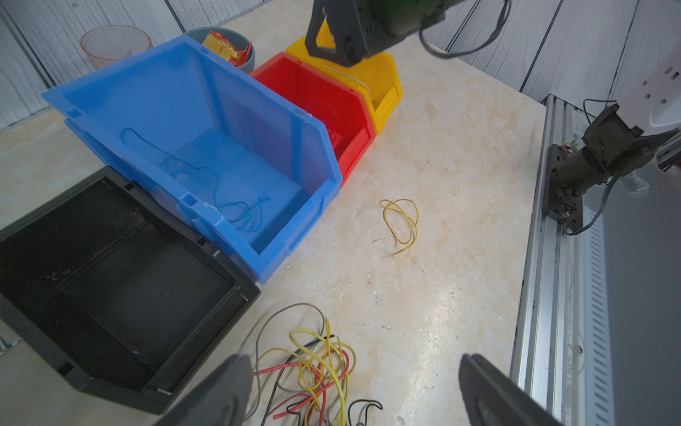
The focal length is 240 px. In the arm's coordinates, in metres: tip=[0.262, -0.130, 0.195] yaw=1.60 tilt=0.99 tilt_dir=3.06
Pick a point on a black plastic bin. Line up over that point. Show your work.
Black plastic bin: at (124, 296)
Where the gripper would land: (319, 365)
Error right in the picture ≈ -0.204 m
Error up in the picture ≈ 0.057 m
Picture right, in the arm's axes = (cos(yaw), sin(yaw)) = (cos(1.60), sin(1.60)) = (-0.029, 1.000)
Picture up, in the arm's axes = (-sin(yaw), cos(yaw)) = (-1.000, -0.029)
Move = error right × picture right + error up × picture up = -0.204 × (-0.029, 1.000) + 0.057 × (-1.000, -0.029) = (-0.051, -0.206) m
New position = tip + move = (0.262, -0.130) + (-0.051, -0.206) = (0.211, -0.336) m
Length of the move = √((-0.051)² + (-0.206)²) = 0.212 m
Already lined up (within 0.02 m)? 0.212 ≥ 0.02, so no
